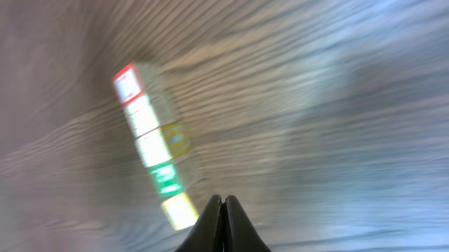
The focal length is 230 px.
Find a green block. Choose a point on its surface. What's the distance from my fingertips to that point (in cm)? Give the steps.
Where the fingertips would meet: pixel (221, 208), depth ≈ 9.5 cm
Green block: pixel (165, 178), depth ≈ 20.2 cm
Forward = object depth − fingertip depth = 20.2 − 9.5 = 10.7 cm
Right of the fingertips ≈ -5.0 cm
Down from the fingertips ≈ 1.3 cm
Total distance = √(forward² + right² + down²) = √(10.7² + (-5.0)² + 1.3²) = 11.9 cm
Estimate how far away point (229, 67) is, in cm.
17.8
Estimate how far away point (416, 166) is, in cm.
13.0
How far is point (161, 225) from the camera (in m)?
0.271
